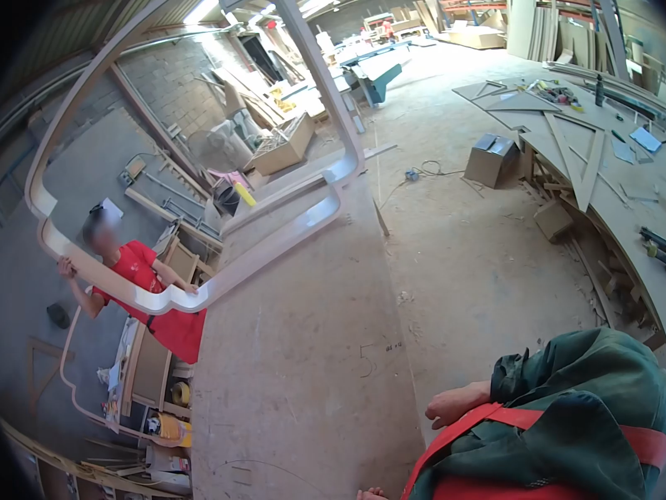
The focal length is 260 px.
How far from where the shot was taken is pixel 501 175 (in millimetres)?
1854

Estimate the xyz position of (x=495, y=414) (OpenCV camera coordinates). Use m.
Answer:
(0.204, 0.210, 0.227)

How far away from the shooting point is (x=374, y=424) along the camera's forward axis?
0.592 m

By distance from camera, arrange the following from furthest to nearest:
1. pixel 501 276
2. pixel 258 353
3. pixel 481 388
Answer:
1. pixel 501 276
2. pixel 258 353
3. pixel 481 388

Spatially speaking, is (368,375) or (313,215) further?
(313,215)

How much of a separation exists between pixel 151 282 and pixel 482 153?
9.099 feet

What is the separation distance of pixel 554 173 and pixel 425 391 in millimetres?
1918

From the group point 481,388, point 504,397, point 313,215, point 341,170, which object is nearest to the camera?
point 504,397

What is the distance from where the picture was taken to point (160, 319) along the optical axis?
1.261 meters

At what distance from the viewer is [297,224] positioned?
4.053 feet

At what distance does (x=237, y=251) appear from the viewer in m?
1.448

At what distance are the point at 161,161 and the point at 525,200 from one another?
13.946 ft

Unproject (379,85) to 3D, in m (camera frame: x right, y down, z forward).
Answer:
(0.760, -2.926, 3.810)

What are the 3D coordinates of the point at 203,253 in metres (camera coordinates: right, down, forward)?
(-1.730, 0.029, 3.101)

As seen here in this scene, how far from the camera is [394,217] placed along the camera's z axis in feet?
7.081

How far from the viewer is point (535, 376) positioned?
28.9 cm

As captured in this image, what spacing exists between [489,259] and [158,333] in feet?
7.392

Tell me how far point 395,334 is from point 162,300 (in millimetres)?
1182

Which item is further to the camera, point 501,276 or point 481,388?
point 501,276

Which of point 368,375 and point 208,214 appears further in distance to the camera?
point 208,214

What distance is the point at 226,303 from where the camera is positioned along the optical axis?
1220 millimetres

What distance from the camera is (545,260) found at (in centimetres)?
129.6

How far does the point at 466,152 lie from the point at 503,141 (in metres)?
0.432
